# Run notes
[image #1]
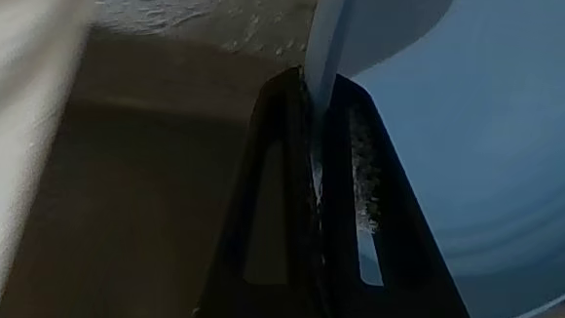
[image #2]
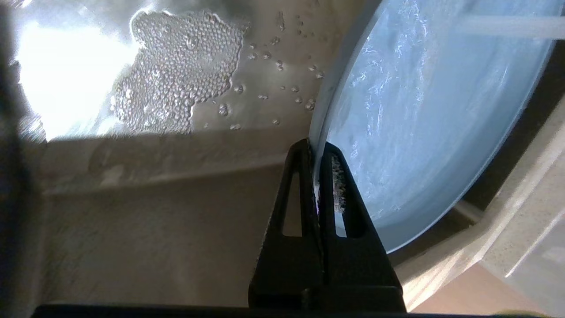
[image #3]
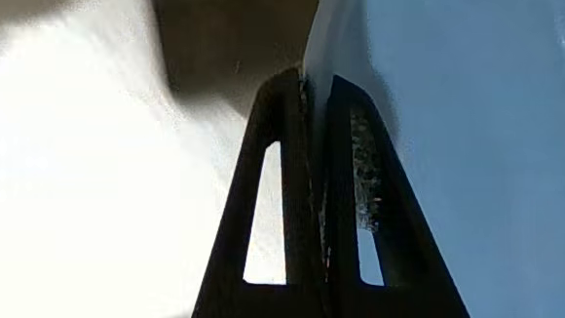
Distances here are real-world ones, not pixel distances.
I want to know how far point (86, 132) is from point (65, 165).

0.6 in

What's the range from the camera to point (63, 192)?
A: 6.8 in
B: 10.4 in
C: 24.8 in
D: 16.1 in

B: 10.4 in

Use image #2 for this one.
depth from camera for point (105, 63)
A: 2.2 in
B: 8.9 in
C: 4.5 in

B: 8.9 in

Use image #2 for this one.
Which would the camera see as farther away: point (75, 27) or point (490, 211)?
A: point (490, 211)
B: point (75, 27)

A: point (490, 211)

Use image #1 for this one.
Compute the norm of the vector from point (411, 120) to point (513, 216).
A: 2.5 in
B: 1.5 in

A: 2.5 in

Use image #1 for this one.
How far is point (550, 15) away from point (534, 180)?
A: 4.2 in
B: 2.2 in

B: 2.2 in

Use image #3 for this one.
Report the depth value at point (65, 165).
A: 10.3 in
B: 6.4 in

A: 10.3 in

